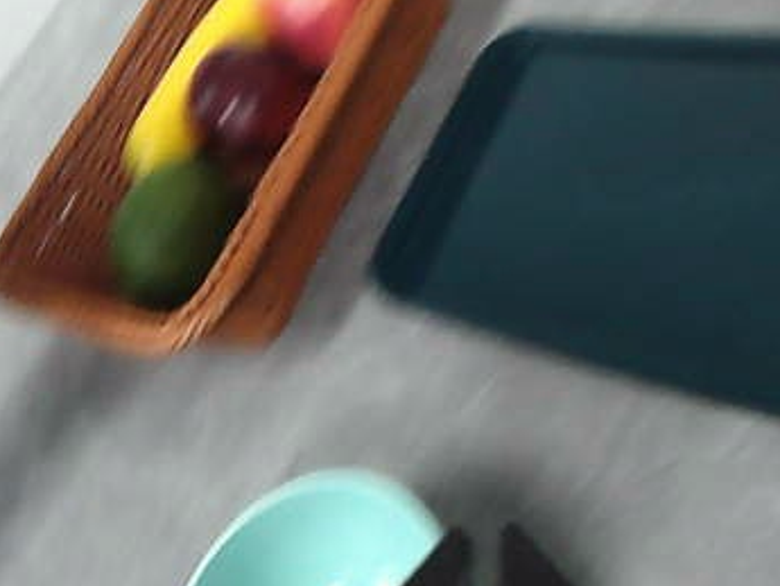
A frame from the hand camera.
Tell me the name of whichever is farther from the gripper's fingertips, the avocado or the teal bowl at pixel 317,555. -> avocado
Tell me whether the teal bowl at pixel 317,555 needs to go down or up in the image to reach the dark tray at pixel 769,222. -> up
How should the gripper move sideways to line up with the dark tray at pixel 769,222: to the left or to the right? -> right
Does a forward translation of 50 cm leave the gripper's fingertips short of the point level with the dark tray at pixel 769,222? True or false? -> false
